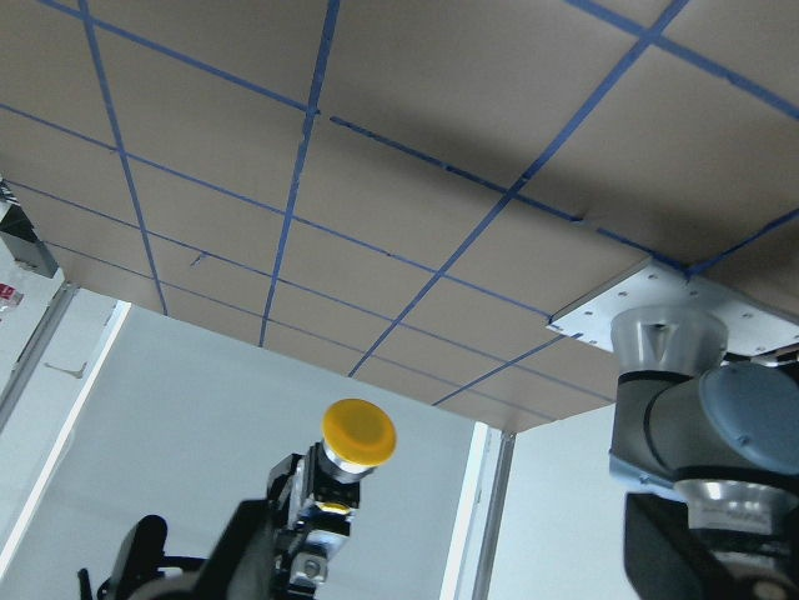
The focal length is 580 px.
Q: gripper to the cap seen at (x=358, y=430): go left or go right? Tell me briefly.
A: Left, as far as I can tell.
Q: I'd like the distance from the camera to the cap seen at (x=358, y=430). Answer in a sentence.
A: Its depth is about 12.9 in.
